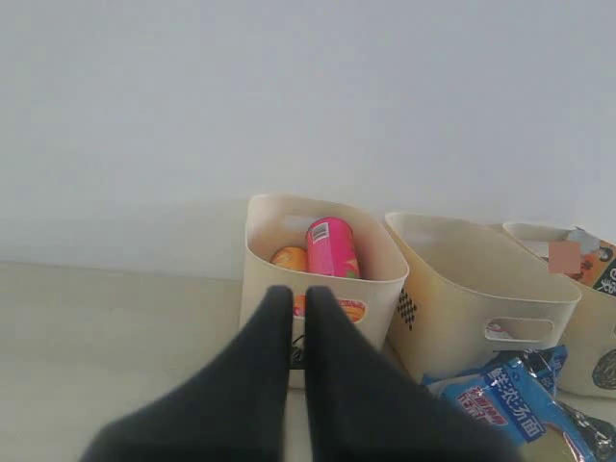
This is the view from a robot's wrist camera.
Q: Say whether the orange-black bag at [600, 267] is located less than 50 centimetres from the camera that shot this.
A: No
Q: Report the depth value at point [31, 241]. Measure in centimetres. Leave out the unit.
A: 65.7
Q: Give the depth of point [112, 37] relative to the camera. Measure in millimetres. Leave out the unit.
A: 570
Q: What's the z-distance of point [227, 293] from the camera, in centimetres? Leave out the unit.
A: 68.0
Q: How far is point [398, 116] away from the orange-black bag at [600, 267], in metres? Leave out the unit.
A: 0.361
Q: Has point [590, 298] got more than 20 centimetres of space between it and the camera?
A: Yes
